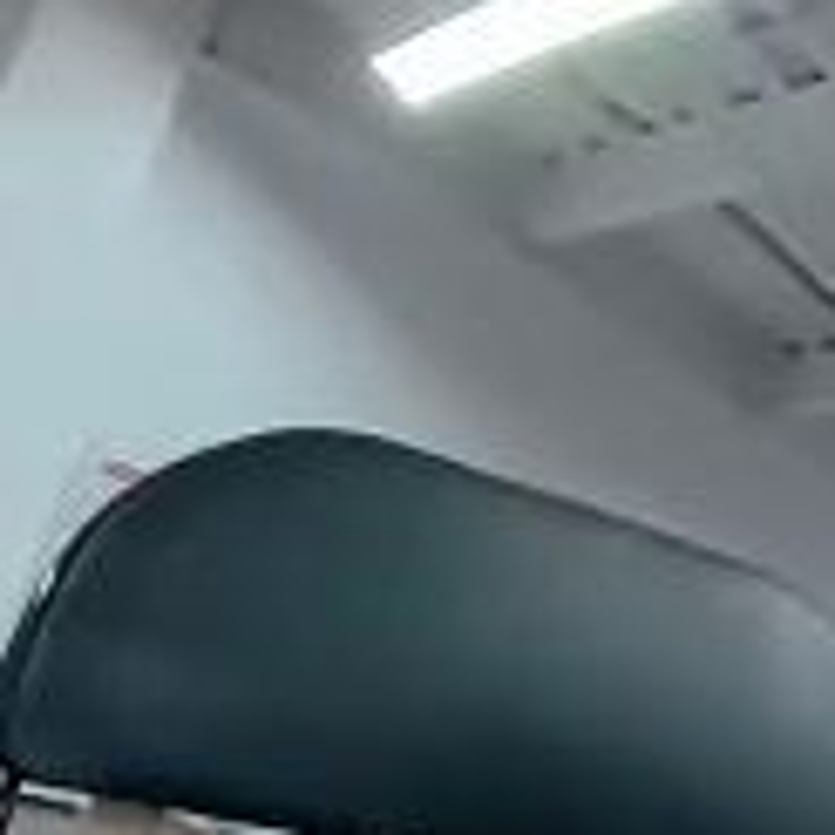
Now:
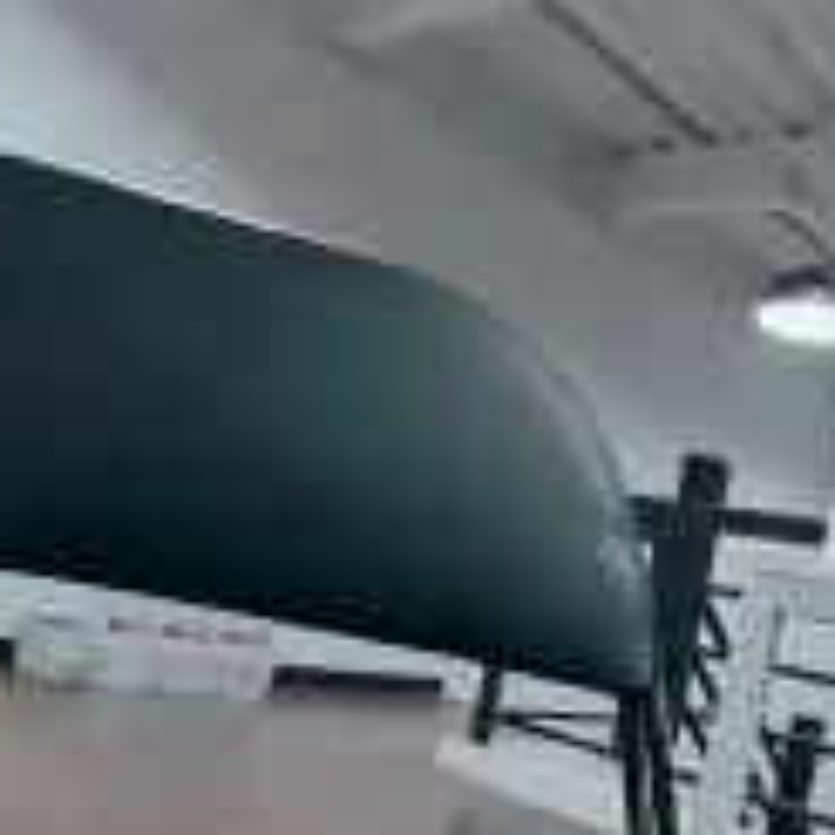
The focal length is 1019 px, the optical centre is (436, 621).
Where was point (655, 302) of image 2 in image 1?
[823, 502]
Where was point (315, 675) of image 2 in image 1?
out of view
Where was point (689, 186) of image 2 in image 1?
out of view
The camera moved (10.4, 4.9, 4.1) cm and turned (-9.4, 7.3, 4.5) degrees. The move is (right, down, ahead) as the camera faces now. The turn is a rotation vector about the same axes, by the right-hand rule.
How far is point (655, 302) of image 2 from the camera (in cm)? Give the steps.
In image 1: (823, 502)
Lens distortion: too large to triangulate
Estimated depth ≈ 505.1 cm
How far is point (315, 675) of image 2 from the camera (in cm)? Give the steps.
In image 1: out of view, so can't triangulate
Estimated depth ≈ 400.7 cm
